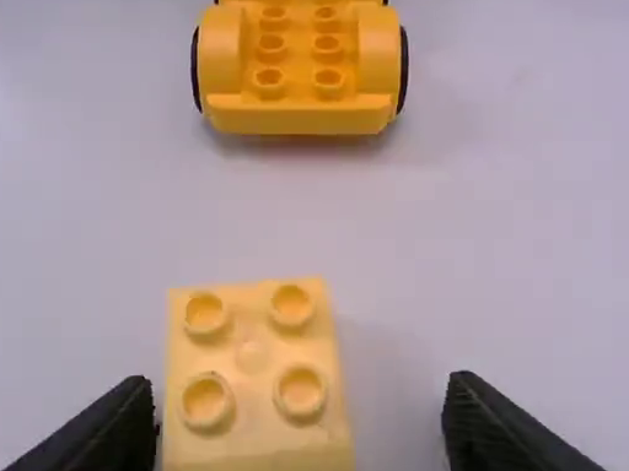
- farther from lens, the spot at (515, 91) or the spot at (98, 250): spot at (515, 91)
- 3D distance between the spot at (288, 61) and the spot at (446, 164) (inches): 2.2
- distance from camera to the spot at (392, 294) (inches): 4.7
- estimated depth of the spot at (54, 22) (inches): 7.3
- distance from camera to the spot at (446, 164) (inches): 5.7
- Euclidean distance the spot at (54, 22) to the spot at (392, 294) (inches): 6.8
